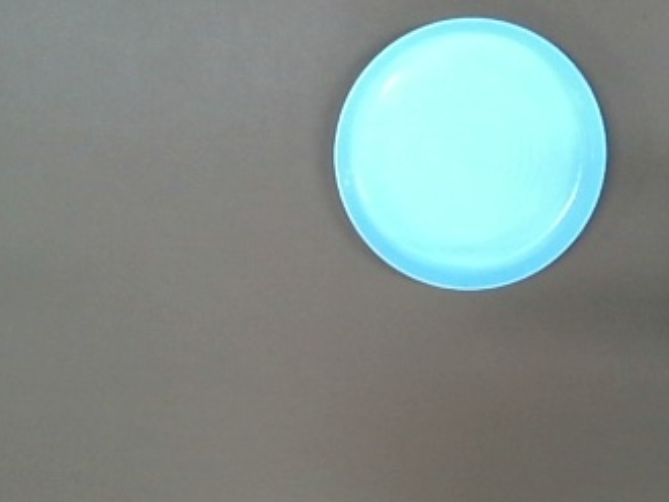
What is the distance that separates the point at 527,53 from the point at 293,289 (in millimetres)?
236

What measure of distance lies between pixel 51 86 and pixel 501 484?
17.42 inches

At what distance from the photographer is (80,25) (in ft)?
1.87

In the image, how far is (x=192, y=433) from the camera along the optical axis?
624mm

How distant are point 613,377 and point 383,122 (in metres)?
0.25

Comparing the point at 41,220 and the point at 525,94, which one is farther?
the point at 41,220

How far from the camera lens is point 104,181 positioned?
59.0 centimetres

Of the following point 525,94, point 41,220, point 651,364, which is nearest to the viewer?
point 525,94

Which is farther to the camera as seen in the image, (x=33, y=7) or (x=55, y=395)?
(x=55, y=395)

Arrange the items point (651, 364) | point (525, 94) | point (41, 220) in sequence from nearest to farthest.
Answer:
1. point (525, 94)
2. point (651, 364)
3. point (41, 220)

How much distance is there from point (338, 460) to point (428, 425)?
0.07 meters

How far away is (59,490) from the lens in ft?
2.13

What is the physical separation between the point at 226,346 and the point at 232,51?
21.5 cm

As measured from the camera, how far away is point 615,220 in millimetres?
547

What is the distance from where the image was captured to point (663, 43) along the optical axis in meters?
0.52

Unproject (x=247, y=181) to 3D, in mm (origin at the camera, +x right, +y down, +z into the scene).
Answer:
(-61, -49, 576)

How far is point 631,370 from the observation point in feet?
1.86

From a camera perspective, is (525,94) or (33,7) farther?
(33,7)

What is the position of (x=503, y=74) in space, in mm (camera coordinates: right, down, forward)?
(115, -120, 529)

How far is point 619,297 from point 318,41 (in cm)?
28.2

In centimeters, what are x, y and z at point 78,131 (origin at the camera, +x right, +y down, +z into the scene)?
(-18.0, -8.5, 58.5)

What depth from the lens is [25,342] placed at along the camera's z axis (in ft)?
2.05

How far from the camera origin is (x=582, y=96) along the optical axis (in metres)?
0.52
